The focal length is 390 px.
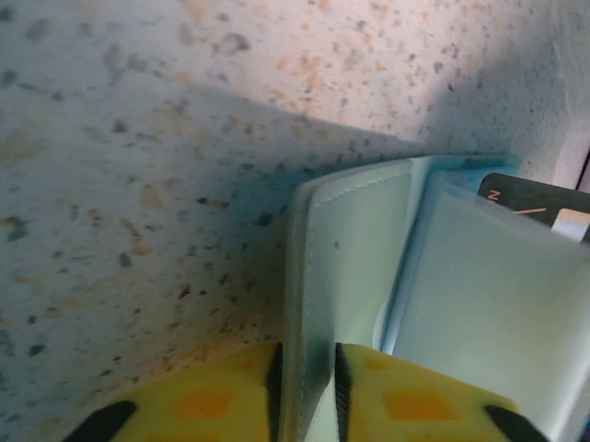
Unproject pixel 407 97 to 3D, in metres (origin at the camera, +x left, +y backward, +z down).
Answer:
(-0.032, -0.107, -0.035)

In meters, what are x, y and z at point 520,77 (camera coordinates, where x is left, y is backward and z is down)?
(-0.094, -0.157, -0.060)

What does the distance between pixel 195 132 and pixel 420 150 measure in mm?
79

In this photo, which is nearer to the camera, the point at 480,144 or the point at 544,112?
the point at 480,144

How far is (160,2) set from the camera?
2.23 inches

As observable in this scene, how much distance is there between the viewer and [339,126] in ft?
0.303

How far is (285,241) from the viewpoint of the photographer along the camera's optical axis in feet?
0.311

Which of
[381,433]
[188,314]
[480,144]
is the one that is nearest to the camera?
[381,433]

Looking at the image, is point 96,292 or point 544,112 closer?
point 96,292

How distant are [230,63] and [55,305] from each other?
0.050 metres

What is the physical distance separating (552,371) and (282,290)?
0.223 feet

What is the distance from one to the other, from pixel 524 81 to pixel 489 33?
49 mm

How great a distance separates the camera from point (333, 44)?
0.082 m

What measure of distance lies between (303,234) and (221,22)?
0.132 feet

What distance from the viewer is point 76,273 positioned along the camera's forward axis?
63 millimetres

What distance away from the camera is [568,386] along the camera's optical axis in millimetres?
88

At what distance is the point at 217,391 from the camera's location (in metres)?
0.067

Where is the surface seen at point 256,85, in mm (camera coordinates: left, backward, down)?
(7, -73, -25)

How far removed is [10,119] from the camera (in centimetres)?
5.0

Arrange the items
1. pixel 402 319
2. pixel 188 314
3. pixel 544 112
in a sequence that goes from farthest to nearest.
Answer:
pixel 544 112, pixel 402 319, pixel 188 314

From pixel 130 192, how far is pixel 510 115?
16.1 cm

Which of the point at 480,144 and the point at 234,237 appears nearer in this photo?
the point at 234,237

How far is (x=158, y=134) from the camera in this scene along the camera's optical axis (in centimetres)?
6.4
